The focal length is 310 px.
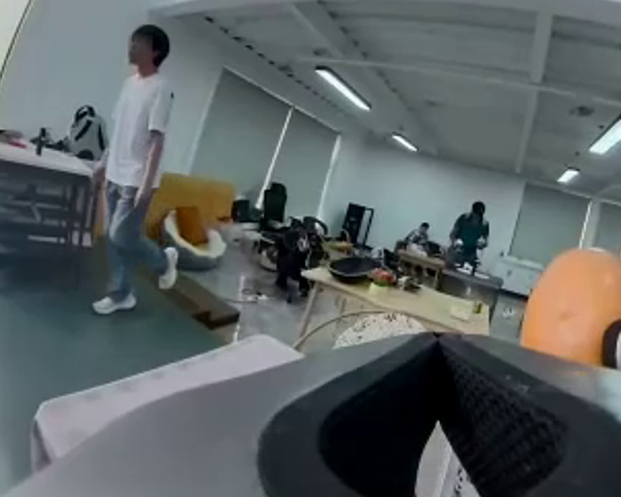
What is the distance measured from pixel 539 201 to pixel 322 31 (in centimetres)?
415.9

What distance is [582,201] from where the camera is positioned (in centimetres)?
363.6

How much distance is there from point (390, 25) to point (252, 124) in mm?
2957

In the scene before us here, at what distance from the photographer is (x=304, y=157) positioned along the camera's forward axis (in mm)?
5551

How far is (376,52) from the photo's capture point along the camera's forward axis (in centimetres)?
270.7

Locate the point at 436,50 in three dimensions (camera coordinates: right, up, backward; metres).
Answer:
(1.007, 1.744, -2.217)

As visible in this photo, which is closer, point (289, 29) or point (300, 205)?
point (289, 29)

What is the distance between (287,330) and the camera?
297.7cm

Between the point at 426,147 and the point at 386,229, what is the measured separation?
5.082 feet

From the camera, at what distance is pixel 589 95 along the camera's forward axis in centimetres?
149.7

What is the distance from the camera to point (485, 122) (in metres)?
3.494

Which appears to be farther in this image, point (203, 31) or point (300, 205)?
point (300, 205)

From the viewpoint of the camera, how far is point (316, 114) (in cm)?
531.1

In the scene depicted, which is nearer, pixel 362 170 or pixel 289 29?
pixel 289 29

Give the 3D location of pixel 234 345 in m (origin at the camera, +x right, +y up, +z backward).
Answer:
(-0.202, -0.250, -0.854)

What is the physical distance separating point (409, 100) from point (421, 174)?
1.411 metres

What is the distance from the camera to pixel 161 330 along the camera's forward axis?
1.991 m

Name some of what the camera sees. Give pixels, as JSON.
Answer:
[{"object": "food", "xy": [582, 302]}]
